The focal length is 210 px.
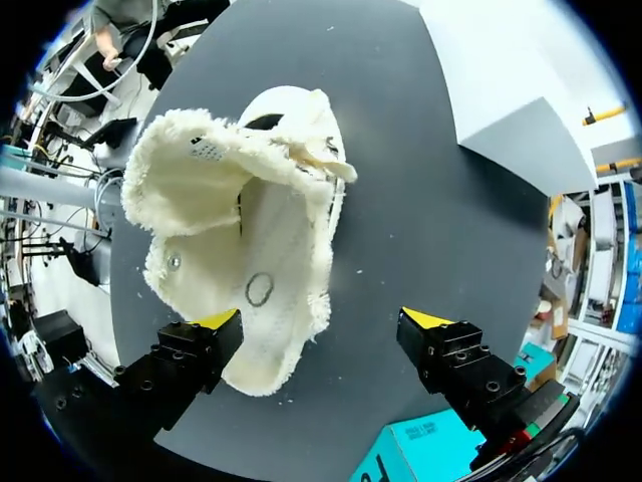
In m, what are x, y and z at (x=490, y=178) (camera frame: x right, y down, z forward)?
(0.224, -0.081, 0.210)

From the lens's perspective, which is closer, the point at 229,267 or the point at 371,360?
the point at 229,267

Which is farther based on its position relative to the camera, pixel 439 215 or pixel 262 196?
pixel 439 215

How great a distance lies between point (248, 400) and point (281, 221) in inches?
8.23

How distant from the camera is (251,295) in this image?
6.84 inches

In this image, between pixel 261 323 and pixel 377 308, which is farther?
pixel 377 308

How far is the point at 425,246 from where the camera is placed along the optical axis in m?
0.200

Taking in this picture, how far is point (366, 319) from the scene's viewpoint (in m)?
0.195

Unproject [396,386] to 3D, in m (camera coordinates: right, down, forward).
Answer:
(0.090, 0.178, 0.200)

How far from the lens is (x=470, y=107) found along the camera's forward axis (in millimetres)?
169

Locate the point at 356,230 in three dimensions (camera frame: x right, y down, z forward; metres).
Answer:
(0.031, -0.008, 0.193)

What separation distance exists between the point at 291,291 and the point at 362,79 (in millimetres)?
242

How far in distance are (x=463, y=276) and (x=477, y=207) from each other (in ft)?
0.284

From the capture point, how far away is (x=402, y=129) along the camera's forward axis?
197 mm

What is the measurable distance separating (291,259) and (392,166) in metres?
0.134

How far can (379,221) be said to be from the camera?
195mm

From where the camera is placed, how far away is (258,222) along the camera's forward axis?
17.5cm

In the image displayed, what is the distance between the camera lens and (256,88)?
0.596ft

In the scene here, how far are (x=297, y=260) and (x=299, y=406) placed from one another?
0.578ft

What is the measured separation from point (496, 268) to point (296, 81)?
1.107 ft

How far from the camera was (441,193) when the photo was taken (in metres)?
0.202
